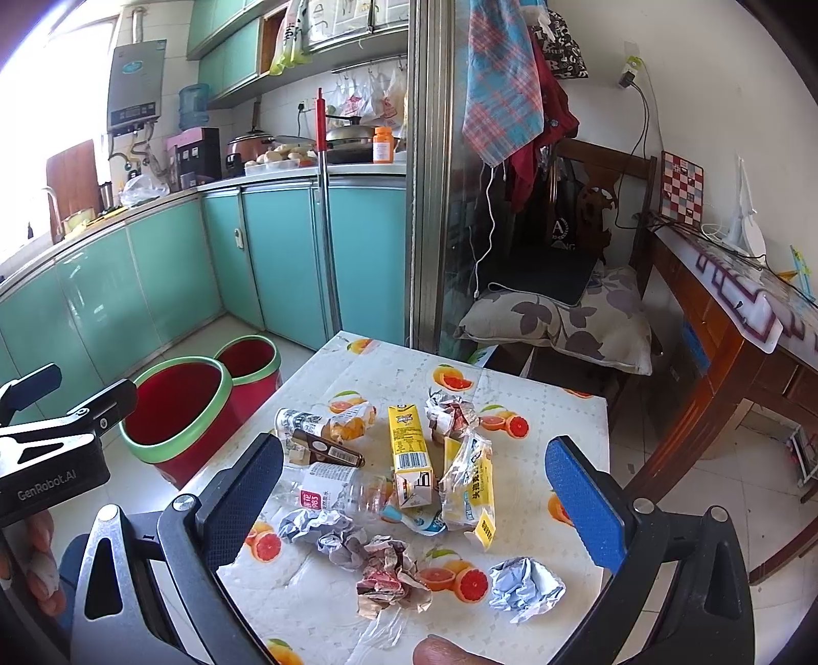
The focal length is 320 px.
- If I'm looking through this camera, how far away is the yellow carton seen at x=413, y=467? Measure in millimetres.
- 298 mm
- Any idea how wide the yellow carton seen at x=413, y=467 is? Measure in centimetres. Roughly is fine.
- 4 cm
